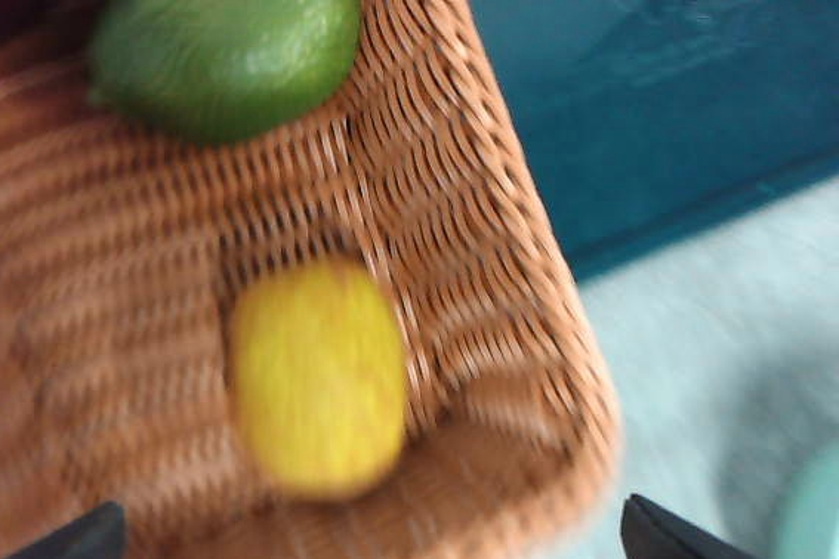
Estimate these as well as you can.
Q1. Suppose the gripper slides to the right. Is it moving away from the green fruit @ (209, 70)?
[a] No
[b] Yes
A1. [b]

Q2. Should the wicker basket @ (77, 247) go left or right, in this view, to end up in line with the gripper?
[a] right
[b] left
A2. [a]

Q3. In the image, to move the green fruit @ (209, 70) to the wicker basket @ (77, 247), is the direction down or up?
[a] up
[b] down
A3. [b]

